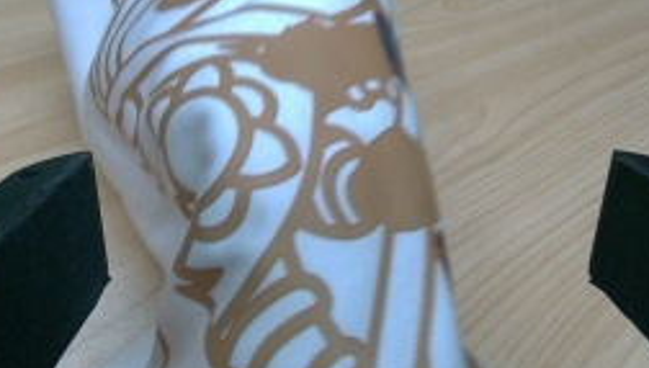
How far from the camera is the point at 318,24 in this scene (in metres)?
0.108

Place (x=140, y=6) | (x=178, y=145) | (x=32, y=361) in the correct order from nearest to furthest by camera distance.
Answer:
1. (x=32, y=361)
2. (x=178, y=145)
3. (x=140, y=6)

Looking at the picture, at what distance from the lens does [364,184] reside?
9.0 centimetres

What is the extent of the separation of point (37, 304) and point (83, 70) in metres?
0.101

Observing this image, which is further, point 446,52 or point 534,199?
point 446,52

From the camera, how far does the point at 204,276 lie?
3.34 inches

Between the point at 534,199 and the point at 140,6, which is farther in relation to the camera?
the point at 534,199

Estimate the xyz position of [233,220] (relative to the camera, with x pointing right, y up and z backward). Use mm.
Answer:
(-14, -5, -84)

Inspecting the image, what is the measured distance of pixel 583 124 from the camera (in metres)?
0.238

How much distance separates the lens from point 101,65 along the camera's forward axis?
5.23 inches

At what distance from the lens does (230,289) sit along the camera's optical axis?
8.1cm

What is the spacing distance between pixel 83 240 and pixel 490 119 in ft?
0.596

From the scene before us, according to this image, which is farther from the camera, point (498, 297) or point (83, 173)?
point (498, 297)

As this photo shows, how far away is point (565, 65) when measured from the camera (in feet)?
0.858

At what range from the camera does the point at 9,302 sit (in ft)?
0.224

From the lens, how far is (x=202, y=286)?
0.278ft

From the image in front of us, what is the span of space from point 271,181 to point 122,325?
0.093 m

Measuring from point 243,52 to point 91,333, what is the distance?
9.6 centimetres

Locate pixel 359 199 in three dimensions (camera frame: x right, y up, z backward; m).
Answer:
(0.005, -0.002, -0.089)

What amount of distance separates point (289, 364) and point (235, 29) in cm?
6.2

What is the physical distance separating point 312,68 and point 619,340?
141 mm

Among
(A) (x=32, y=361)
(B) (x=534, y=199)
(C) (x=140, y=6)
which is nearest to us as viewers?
(A) (x=32, y=361)

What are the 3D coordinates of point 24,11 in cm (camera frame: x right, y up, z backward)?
(-12.5, 7.2, -22.5)
